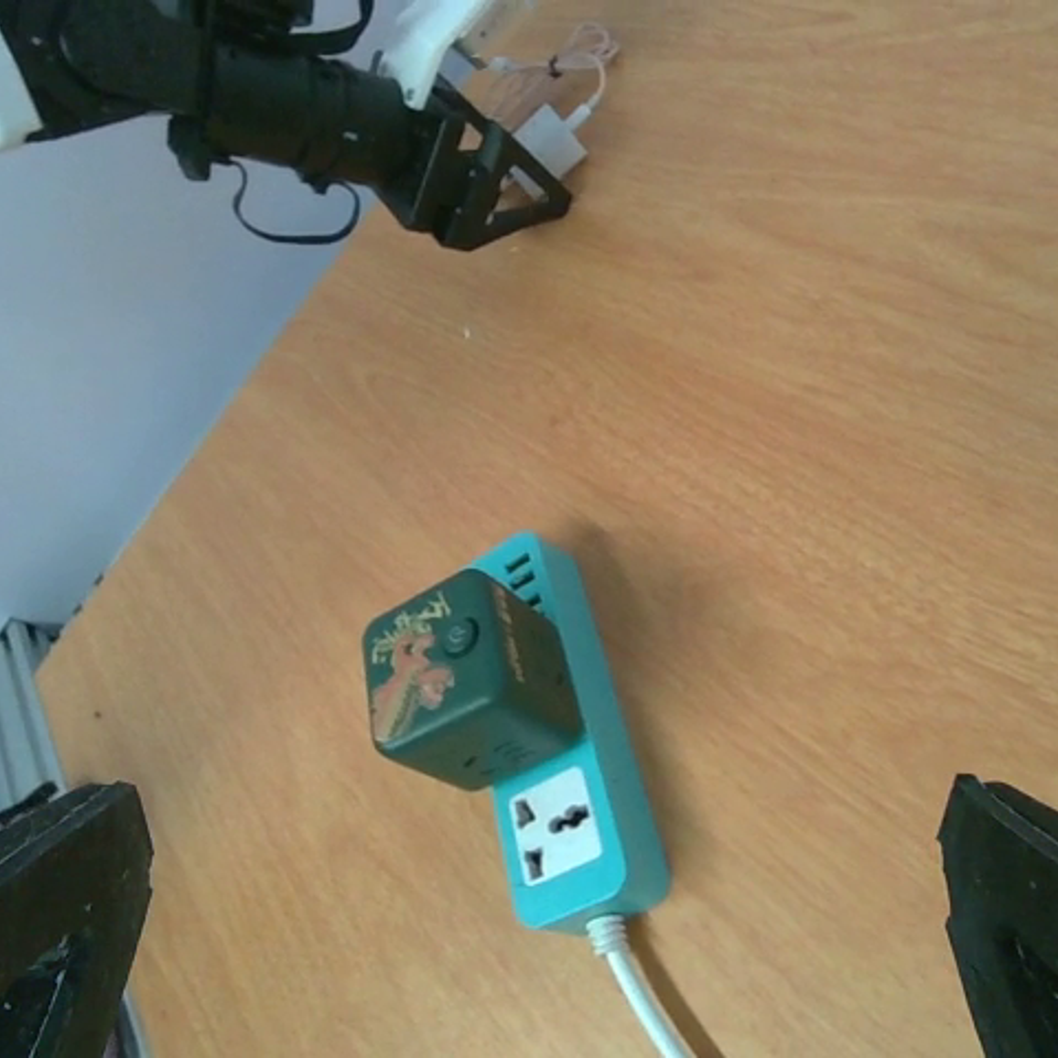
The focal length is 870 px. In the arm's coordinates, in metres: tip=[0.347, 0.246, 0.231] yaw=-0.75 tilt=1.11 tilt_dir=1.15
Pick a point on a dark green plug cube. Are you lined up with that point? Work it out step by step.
Dark green plug cube: pixel (466, 662)
Going straight down, the gripper lands at: (953, 975)
Gap right in the picture ≈ -0.115 m
Gap up in the picture ≈ 0.094 m
Picture right, in the arm's axes = (cos(yaw), sin(yaw)) = (cos(-0.75), sin(-0.75)) = (0.732, -0.682)
Picture up, in the arm's axes = (-sin(yaw), cos(yaw)) = (0.682, 0.732)
Move = gap right × picture right + gap up × picture up = -0.115 × (0.732, -0.682) + 0.094 × (0.682, 0.732) = (-0.020, 0.147) m
Target = tip + move = (0.347, 0.246) + (-0.020, 0.147) = (0.327, 0.393) m
Length of the move = √((-0.020)² + 0.147²) = 0.148 m
Lined up (within 0.02 m)? 0.148 ≥ 0.02, so no
